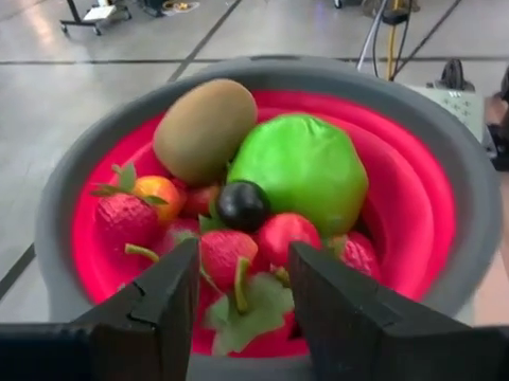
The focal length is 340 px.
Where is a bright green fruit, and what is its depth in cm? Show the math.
Location: (301, 168)
Edge pixels: (245, 138), (364, 199)
Size in the image = sqrt((364 - 245)**2 + (199 - 138)**2) = 134 px
True size ~ 6.8 cm
Depth = focal length * true size / size in the image = 340 * 6.8 / 134 = 17.3 cm
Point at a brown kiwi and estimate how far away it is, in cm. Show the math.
Location: (202, 126)
Edge pixels: (174, 176), (235, 81)
Size in the image = sqrt((235 - 174)**2 + (176 - 81)**2) = 113 px
True size ~ 6.9 cm
Depth = focal length * true size / size in the image = 340 * 6.9 / 113 = 20.8 cm
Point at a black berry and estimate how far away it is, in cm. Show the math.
Location: (243, 203)
Edge pixels: (216, 200), (269, 211)
Size in the image = sqrt((269 - 216)**2 + (211 - 200)**2) = 54 px
True size ~ 2.4 cm
Depth = focal length * true size / size in the image = 340 * 2.4 / 54 = 15.1 cm
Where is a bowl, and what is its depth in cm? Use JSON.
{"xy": [464, 191], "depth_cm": 13.7}
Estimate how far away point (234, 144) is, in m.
0.202
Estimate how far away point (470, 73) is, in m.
2.060
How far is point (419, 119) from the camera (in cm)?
17.2
